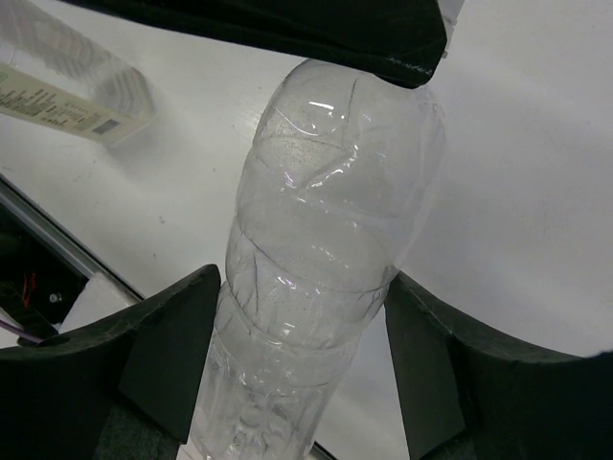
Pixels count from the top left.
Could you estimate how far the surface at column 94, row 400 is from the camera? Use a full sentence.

From where the picture was taken, the surface at column 94, row 400 is about 67 millimeters away.

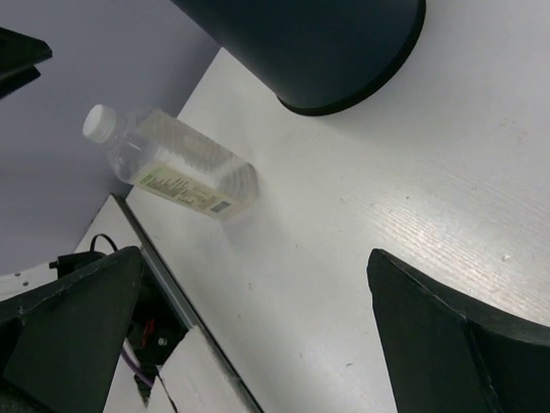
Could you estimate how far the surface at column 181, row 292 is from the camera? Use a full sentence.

From where the picture was taken, the surface at column 181, row 292 is about 592 millimeters away.

